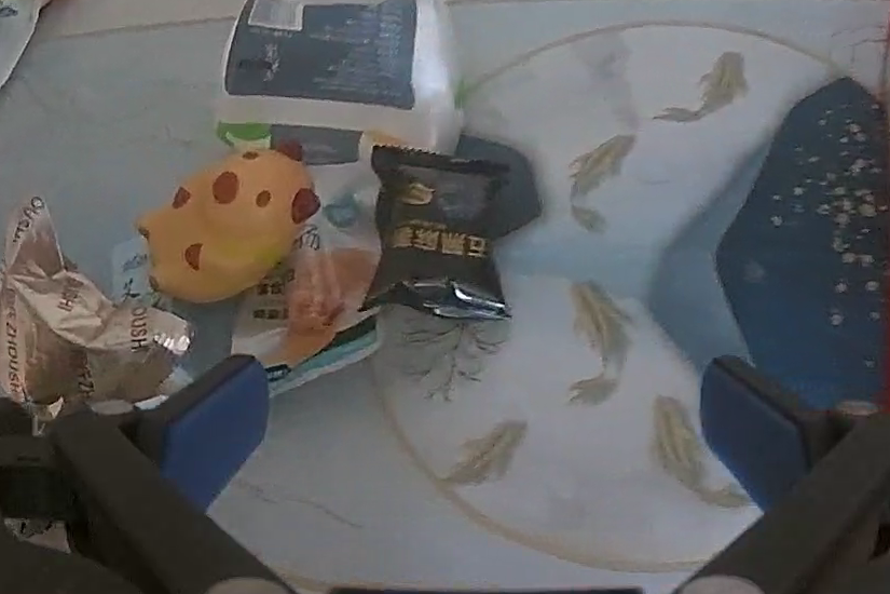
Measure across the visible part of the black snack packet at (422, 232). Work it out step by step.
Real span ~ 4.4 cm
Edges: (377, 230), (495, 237)
Span in pixels = sqrt((495 - 377)**2 + (237 - 230)**2) = 118 px
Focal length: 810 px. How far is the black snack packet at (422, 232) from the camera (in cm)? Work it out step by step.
Distance = focal length * real span / span in pixels = 810 * 4.4 / 118 = 30.2 cm
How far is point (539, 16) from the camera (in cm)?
39.8
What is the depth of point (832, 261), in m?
0.289
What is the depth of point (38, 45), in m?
0.492
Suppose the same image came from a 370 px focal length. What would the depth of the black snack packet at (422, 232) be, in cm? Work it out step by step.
Distance = focal length * real span / span in pixels = 370 * 4.4 / 118 = 13.8 cm
